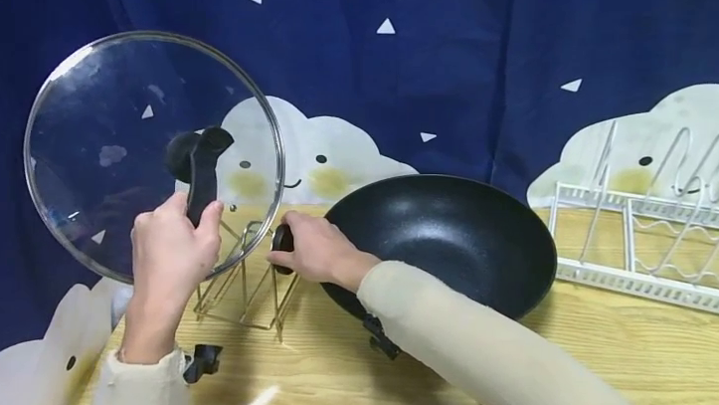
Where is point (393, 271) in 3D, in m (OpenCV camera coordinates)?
(0.030, 0.069, 0.442)

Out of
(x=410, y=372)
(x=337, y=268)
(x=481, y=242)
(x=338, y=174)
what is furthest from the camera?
(x=338, y=174)

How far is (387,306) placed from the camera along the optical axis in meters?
0.43

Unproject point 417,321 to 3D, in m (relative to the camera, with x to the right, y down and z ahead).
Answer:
(0.049, 0.111, 0.415)

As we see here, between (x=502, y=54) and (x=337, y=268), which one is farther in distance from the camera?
(x=502, y=54)

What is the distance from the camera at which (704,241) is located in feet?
2.34

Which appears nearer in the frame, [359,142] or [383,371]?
[383,371]

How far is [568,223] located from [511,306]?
23.7 centimetres

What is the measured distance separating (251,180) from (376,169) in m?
0.21

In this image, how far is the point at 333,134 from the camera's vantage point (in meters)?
0.75

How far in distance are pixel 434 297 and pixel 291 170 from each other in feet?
1.48

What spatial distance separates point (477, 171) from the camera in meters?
0.76

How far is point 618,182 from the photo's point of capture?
2.447ft

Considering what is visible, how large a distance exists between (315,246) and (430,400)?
0.23 meters

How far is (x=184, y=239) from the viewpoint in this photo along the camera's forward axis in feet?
1.30

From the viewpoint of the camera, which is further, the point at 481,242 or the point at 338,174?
the point at 338,174

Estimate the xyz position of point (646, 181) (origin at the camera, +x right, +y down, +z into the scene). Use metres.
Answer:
(0.418, -0.035, 0.724)

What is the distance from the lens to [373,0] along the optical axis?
0.58m

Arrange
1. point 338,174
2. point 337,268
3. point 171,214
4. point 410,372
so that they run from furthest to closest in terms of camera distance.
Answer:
1. point 338,174
2. point 410,372
3. point 337,268
4. point 171,214

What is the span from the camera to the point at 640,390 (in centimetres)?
54.5

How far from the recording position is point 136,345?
14.37 inches

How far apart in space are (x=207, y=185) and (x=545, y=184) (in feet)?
1.75

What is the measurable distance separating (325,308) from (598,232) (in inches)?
16.80
